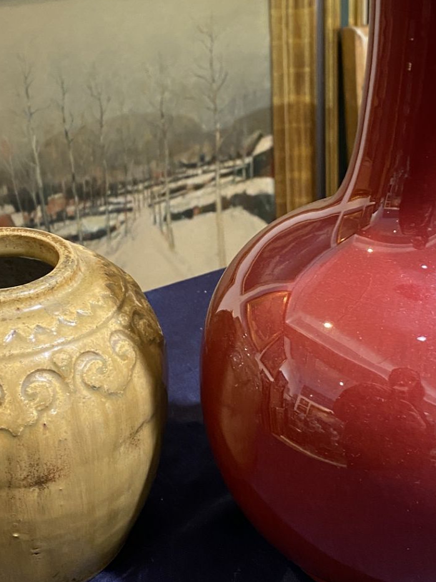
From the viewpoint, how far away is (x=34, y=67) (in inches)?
37.6

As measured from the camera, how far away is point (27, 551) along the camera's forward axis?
49 cm

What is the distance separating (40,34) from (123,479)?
620mm

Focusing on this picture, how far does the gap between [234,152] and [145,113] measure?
15 cm

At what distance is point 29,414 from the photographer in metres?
0.45

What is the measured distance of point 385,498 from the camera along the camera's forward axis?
0.44m

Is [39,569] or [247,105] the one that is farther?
[247,105]

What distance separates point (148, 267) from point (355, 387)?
0.72m

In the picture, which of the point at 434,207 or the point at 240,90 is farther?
the point at 240,90

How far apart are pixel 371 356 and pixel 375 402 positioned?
2cm

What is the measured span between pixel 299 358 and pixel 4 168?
63 centimetres

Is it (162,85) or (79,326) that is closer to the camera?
(79,326)

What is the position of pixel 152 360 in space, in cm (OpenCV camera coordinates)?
(-4, 4, 52)

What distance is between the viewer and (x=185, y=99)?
3.51ft

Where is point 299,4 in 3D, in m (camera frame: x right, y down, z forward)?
(0.11, -0.39, 1.11)

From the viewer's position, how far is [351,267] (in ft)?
1.49

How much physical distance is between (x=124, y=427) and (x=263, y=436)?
0.27ft

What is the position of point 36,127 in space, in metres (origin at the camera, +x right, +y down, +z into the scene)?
(-0.21, -0.19, 0.98)

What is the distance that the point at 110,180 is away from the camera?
1050mm

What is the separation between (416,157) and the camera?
1.46 ft

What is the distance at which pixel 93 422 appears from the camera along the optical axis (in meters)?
0.47
